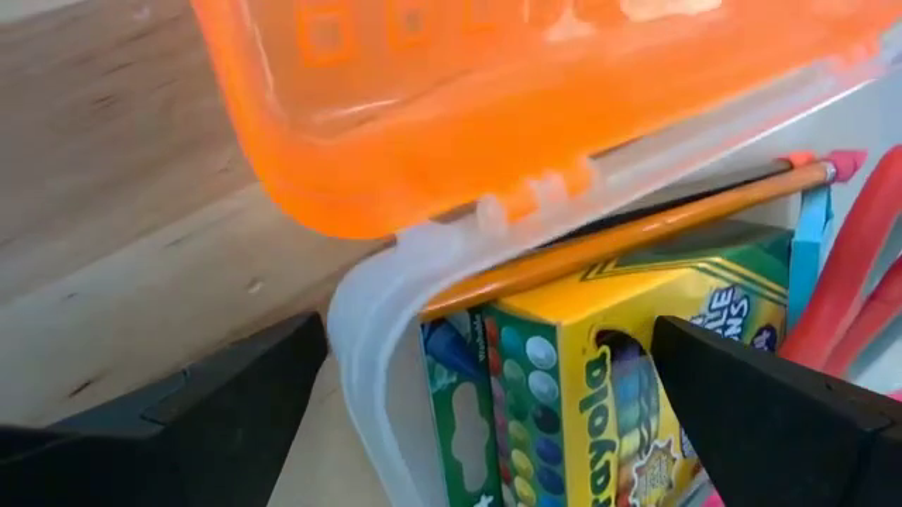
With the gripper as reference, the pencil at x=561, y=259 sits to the right.
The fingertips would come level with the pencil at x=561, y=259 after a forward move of 1.2 cm.
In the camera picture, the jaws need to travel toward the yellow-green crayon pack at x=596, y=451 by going down.
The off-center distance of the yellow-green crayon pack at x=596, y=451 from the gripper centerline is 2.4 cm to the right.
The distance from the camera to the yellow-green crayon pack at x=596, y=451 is 10.8 cm.
